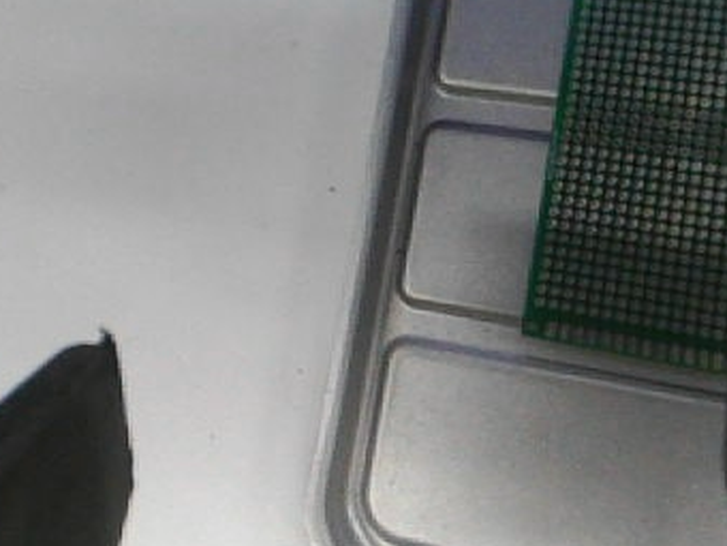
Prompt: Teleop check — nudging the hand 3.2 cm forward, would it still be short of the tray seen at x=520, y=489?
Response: Yes.

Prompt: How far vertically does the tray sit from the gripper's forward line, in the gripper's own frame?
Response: Just 6.4 cm down.

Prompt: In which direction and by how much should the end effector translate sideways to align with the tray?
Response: About 1.8 cm to the right, I think.

